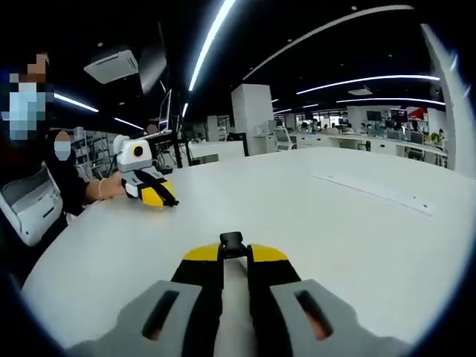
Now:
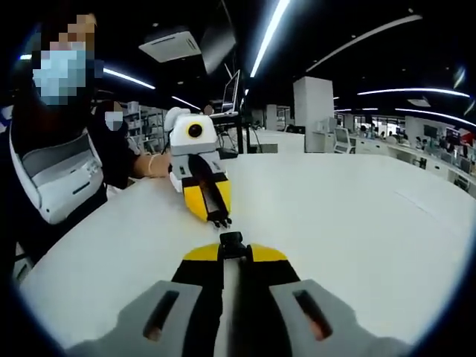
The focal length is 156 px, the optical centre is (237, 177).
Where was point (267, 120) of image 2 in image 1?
[208, 132]
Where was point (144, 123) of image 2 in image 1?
[90, 149]
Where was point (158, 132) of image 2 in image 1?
[104, 157]
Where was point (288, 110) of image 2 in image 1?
[228, 119]
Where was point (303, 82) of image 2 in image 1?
[240, 90]
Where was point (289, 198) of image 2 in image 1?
[205, 198]
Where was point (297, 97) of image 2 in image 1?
[235, 105]
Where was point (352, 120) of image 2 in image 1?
[293, 119]
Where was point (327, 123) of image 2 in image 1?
[267, 125]
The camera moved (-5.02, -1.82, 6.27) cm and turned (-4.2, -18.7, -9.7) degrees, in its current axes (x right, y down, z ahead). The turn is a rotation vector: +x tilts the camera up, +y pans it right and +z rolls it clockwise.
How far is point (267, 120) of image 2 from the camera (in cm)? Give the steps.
Match in image 1: (208, 132)
Lens distortion: small
Corrected for the turn = (208, 132) rotated by (4.2, 18.7, 9.7) degrees = (268, 119)
Parallax in x = 268 - 267 = 1 px, too small to triangulate
Depth by eye ≈ 545.2 cm
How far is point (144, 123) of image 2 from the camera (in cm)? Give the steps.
Match in image 1: (90, 149)
Lens distortion: too large to triangulate
Depth by eye ≈ 446.0 cm
